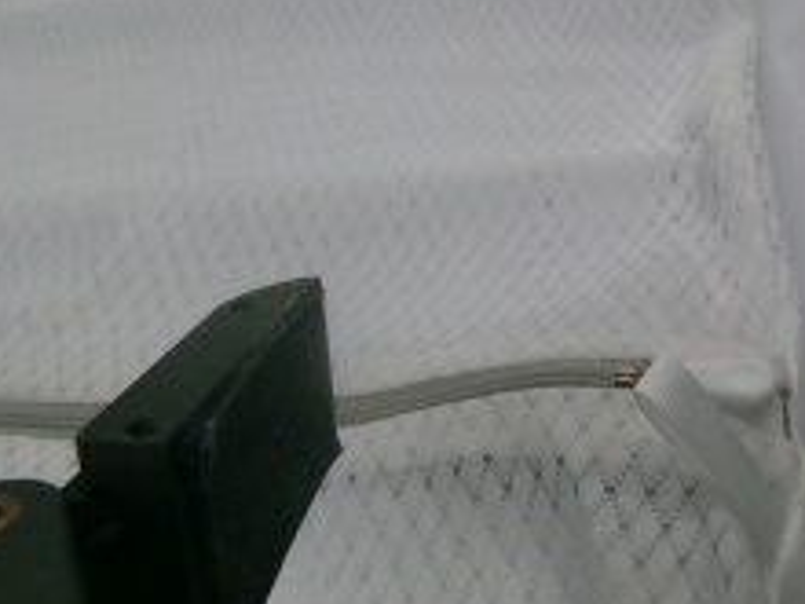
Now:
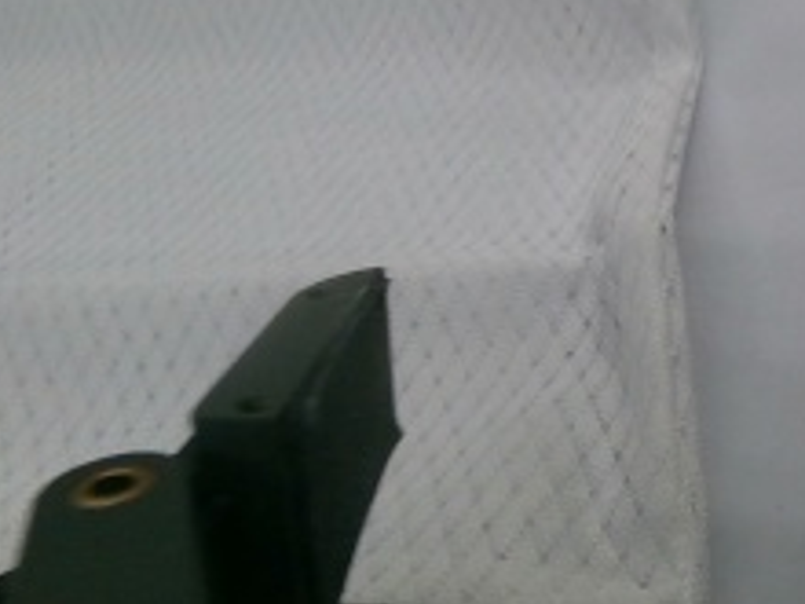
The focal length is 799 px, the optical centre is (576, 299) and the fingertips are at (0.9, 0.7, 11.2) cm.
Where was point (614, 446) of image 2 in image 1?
[721, 267]
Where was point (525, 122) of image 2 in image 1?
[617, 74]
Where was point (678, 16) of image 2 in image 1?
out of view
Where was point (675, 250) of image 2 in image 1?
[761, 134]
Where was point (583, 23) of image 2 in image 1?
[659, 1]
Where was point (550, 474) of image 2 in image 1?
[671, 286]
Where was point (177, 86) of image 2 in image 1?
[313, 59]
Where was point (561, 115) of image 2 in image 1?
[646, 68]
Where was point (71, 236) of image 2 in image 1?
[239, 164]
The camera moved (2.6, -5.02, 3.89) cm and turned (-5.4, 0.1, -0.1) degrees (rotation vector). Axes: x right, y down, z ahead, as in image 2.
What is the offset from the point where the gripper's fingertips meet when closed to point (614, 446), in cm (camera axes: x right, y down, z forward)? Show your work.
In image 1: (721, 267)
Lens distortion: small
With the camera's turn undone = (721, 267) rotated by (5.4, -0.1, 0.1) degrees = (721, 191)
Disparity in y = 191 - 446 = -255 px
Pixels from centre = 191 - 299 = -108 px
Depth = (focal length * move down - pixels from centre * move ahead) / disparity = (799 * (-5.02) - (-108) * 3.89) / (-255) = (-4010.98 - (-420.12)) / (-255) = -3590.86 / (-255) = 14.1 cm
Right of the camera = (x - centre x) * depth / focal length = (614 - 576) * 14.1 / 799 = 0.7 cm
Down from the camera = (y - centre y) * depth / focal length = (446 - 299) * 14.1 / 799 = 2.6 cm
Offset = (right, down, depth) - fingertips = (0.7, 2.6, 14.1) - (0.9, 0.7, 11.2) = (-0.2, 1.9, 2.9) cm
Between the fingers? no
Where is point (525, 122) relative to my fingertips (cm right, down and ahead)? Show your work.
In image 1: (617, 74)
Lens distortion: small
With the camera's turn undone = (617, 74) rotated by (5.4, -0.1, 0.1) degrees = (617, -10)
Disparity in y = -10 - 122 = -132 px
Pixels from centre = -10 - 299 = -309 px
Depth = (focal length * move down - pixels from centre * move ahead) / disparity = (799 * (-5.02) - (-309) * 3.89) / (-132) = (-4010.98 - (-1202.01)) / (-132) = -2808.97 / (-132) = 21.3 cm
Right of the camera = (x - centre x) * depth / focal length = (525 - 576) * 21.3 / 799 = -1.4 cm
Down from the camera = (y - centre y) * depth / focal length = (122 - 299) * 21.3 / 799 = -4.7 cm
Offset = (right, down, depth) - fingertips = (-1.4, -4.7, 21.3) - (0.9, 0.7, 11.2) = (-2.3, -5.4, 10.1) cm
Between the fingers? no
